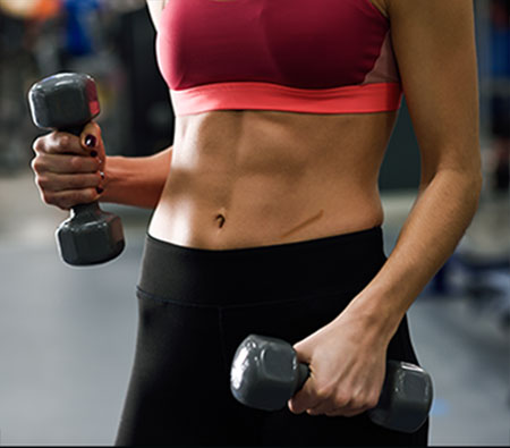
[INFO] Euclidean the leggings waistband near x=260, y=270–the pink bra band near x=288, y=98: 0.2 metres
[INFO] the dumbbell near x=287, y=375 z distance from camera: 1.1 metres
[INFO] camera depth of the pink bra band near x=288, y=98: 1.2 metres
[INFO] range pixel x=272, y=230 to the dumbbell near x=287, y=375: 0.2 metres
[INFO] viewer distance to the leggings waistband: 1.3 metres
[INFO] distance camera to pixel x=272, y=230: 1.3 metres
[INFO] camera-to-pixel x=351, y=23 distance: 1.2 metres
